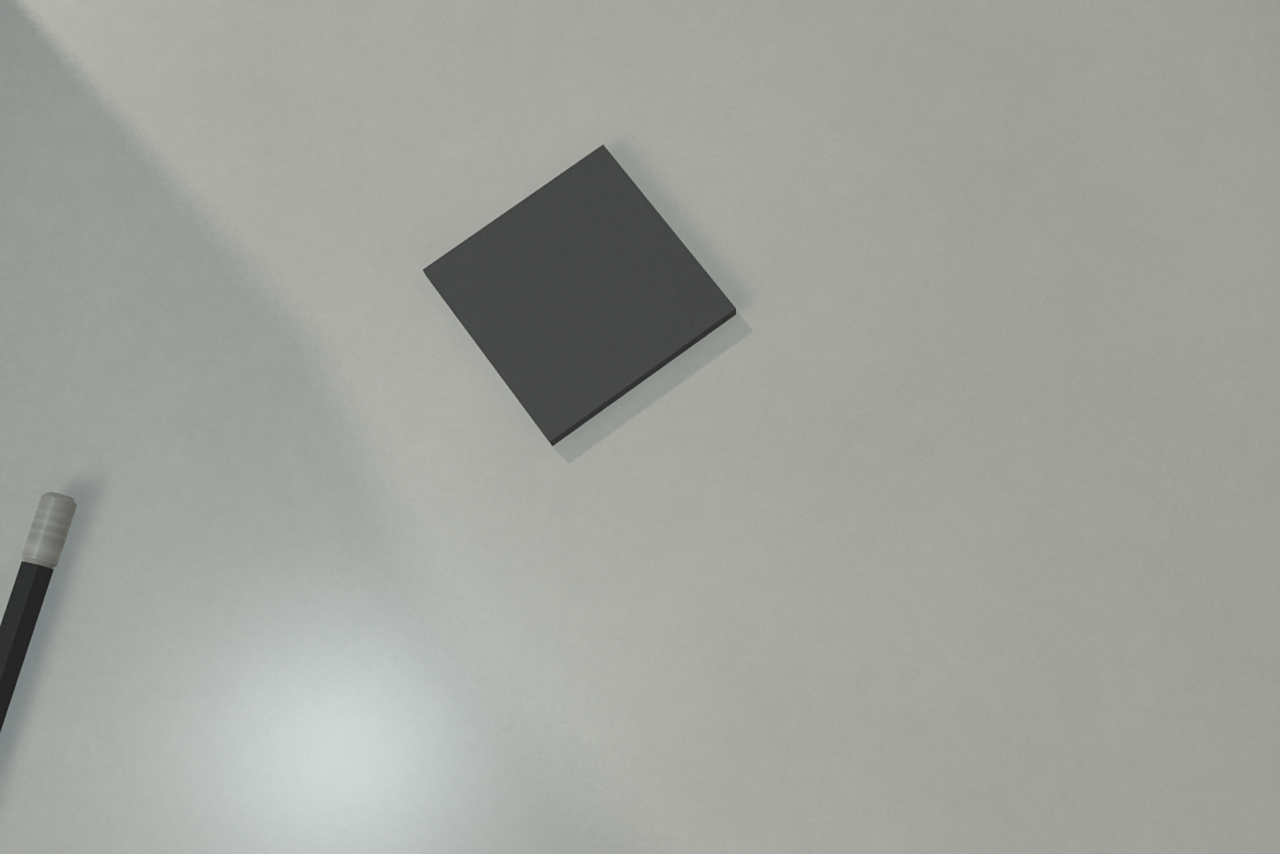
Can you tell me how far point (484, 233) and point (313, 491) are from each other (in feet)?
0.211

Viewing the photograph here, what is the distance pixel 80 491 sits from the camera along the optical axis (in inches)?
11.79

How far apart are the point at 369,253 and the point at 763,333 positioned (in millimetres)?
86

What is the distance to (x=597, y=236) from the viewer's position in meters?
0.303

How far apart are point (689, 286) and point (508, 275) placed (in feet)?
0.124

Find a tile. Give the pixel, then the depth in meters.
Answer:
(579, 294), 0.299 meters

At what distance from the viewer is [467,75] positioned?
319 mm

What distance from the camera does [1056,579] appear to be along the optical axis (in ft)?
0.920

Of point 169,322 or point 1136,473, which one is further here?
point 169,322

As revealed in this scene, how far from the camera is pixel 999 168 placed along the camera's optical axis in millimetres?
304

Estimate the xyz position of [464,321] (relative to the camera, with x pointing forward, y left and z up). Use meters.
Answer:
(0.299, 0.036, 0.022)

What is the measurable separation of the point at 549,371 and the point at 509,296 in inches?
0.73

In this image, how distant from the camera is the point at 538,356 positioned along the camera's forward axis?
296 mm

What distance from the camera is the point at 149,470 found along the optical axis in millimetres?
300

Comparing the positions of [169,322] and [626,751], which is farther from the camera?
[169,322]

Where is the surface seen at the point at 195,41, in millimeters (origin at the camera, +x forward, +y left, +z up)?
(326, 100, 87)

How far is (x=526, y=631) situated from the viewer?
0.285 metres
